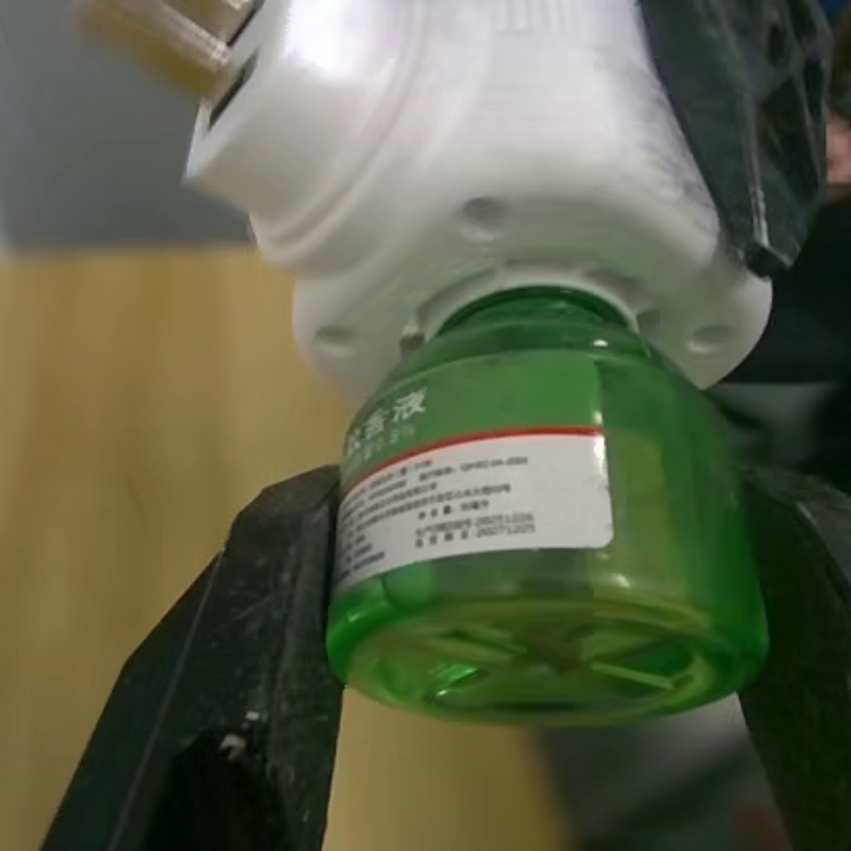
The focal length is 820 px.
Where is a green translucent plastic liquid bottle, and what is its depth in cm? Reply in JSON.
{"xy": [546, 567], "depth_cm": 6.3}
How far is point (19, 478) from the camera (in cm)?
38.9
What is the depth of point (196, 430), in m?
0.43
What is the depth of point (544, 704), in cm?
8.2
